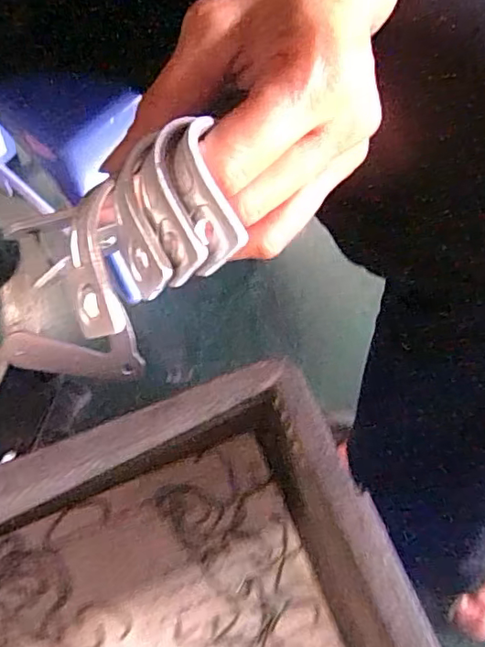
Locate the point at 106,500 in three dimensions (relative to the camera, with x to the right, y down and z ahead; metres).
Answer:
(-0.084, 0.109, 0.350)

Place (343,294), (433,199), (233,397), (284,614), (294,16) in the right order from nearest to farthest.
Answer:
(294,16) < (233,397) < (433,199) < (284,614) < (343,294)

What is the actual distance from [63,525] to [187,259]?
0.269 m

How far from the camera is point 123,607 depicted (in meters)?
0.335

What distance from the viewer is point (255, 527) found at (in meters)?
0.343

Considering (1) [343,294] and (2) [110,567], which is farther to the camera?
(1) [343,294]

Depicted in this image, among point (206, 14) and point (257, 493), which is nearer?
point (206, 14)

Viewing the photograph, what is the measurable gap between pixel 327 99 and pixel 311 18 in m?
0.022

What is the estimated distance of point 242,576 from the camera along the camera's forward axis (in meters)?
0.338

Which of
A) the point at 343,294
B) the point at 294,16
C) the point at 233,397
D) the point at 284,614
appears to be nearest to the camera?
the point at 294,16

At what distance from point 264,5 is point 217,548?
0.290 metres

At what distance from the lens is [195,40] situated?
0.570 feet

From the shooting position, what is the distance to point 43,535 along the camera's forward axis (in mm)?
344

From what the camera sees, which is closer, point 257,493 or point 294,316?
point 257,493

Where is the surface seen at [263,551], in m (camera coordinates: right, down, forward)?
(0.012, 0.136, 0.340)

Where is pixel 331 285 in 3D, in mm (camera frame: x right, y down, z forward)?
(102, -44, 653)

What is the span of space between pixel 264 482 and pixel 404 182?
19.4 centimetres

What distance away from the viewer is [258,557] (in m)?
0.339

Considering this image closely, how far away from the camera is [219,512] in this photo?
34.8 cm

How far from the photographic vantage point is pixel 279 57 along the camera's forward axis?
6.26 inches

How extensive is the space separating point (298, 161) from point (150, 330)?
0.504m

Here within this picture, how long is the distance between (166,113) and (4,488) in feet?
0.579

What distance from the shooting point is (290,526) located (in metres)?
0.342
